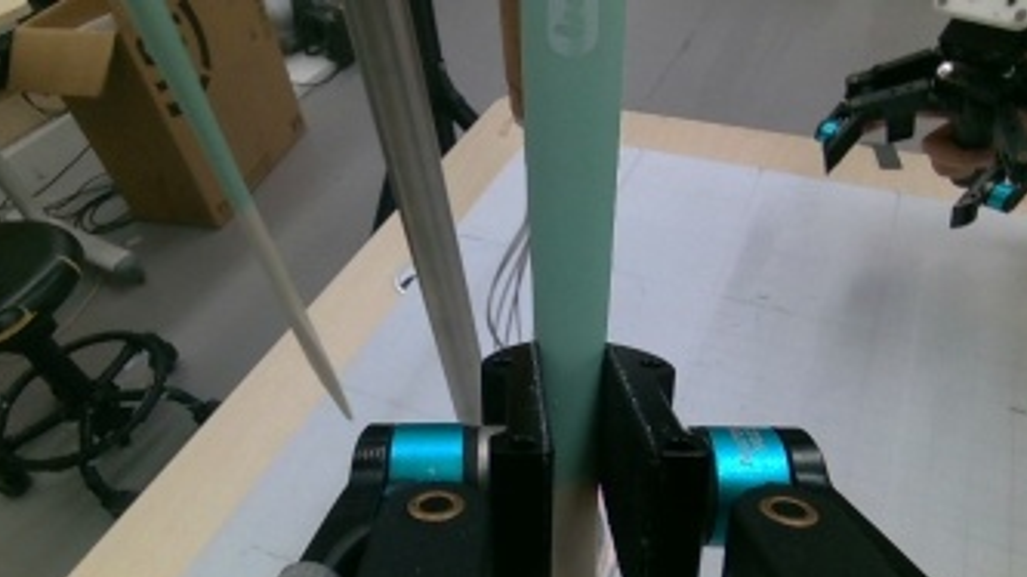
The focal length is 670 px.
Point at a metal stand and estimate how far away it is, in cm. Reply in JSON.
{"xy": [411, 186], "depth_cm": 23.3}
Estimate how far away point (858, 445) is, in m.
0.459
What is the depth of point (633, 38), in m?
2.194
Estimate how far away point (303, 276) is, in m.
1.609
